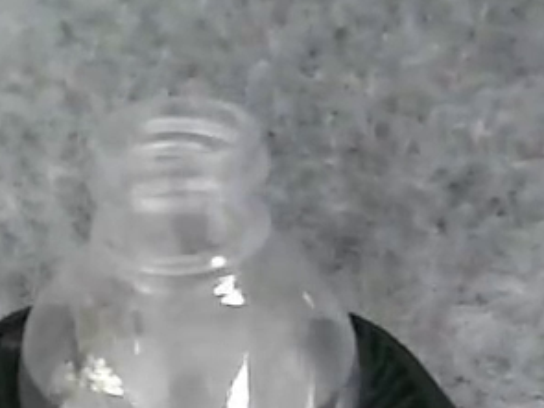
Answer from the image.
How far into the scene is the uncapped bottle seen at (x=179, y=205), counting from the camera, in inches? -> 4.5 in
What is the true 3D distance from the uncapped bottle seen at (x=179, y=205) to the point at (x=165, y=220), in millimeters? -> 3 mm
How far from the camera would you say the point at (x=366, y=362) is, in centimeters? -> 11.6 cm
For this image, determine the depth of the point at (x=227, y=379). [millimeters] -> 120 mm
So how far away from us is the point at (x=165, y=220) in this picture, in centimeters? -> 11.6 cm
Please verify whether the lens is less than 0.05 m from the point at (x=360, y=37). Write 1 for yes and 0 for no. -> 0
